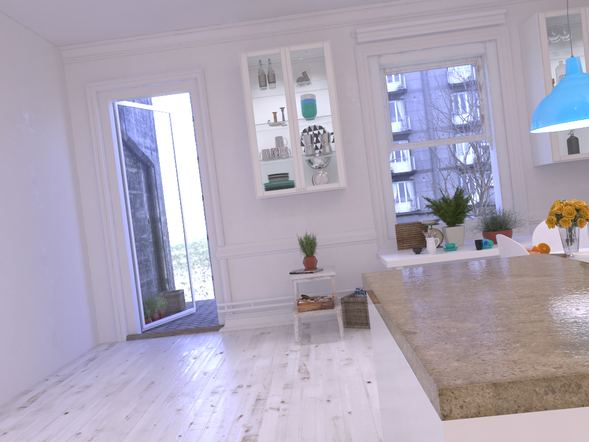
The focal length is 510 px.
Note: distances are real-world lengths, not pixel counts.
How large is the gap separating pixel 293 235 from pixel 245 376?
5.80 feet

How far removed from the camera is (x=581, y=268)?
4.73 ft

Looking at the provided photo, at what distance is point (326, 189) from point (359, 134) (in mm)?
741

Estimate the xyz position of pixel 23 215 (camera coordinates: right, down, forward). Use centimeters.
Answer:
(-214, -4, 404)

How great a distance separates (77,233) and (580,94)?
4.30 meters

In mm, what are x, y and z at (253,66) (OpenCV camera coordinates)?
(-366, -1376, 4544)

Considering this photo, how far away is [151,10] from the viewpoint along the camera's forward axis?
14.3ft

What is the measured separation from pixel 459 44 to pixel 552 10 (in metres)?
0.90

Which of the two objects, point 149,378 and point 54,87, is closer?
point 149,378

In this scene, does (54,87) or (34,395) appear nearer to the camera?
(34,395)

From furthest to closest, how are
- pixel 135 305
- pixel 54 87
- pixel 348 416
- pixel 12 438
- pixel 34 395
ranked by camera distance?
1. pixel 135 305
2. pixel 54 87
3. pixel 34 395
4. pixel 12 438
5. pixel 348 416

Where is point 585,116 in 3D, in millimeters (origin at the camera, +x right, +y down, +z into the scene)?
(1640, -588, 2872)

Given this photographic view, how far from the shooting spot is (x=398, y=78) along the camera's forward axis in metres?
5.03

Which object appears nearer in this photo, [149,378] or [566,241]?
[566,241]

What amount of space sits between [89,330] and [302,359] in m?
2.34

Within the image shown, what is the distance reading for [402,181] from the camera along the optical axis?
324 inches

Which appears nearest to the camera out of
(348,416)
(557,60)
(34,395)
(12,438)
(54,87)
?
(348,416)

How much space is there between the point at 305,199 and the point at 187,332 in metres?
1.75

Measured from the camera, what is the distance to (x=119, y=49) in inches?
196

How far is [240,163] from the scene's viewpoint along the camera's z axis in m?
4.97

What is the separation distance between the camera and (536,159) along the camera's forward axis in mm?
4769

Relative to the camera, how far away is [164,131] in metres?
5.90

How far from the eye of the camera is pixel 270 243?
16.3 ft
